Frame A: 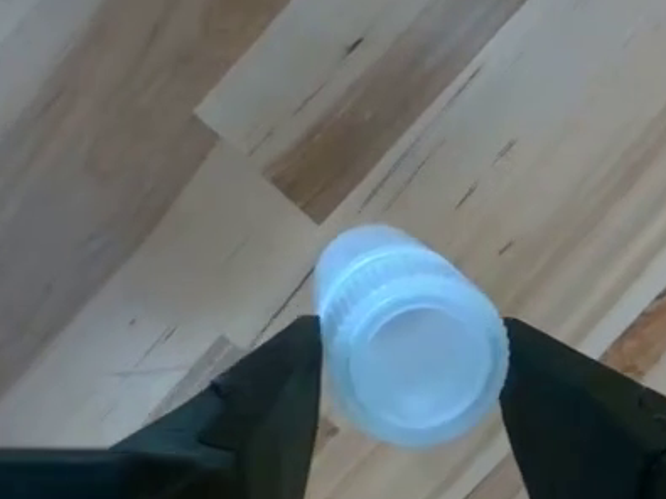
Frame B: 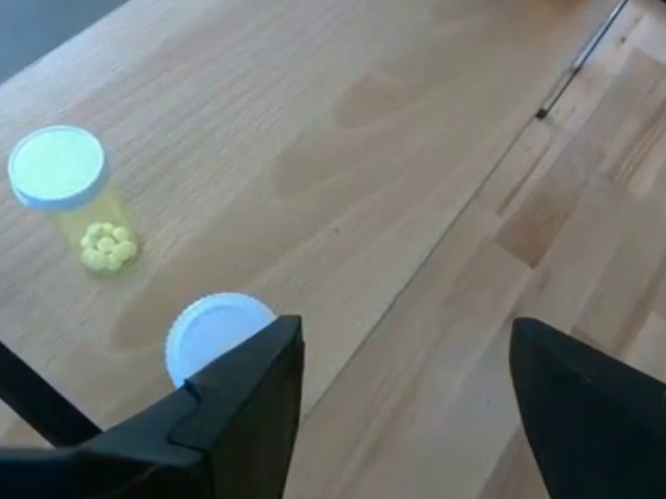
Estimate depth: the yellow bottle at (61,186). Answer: 16.1 cm
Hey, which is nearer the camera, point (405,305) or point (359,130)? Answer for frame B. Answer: point (359,130)
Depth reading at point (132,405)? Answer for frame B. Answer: 19.5 cm
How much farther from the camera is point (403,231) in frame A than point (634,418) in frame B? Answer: 7.9 cm
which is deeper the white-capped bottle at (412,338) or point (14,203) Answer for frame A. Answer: point (14,203)
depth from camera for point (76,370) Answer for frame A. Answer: 14.3 cm
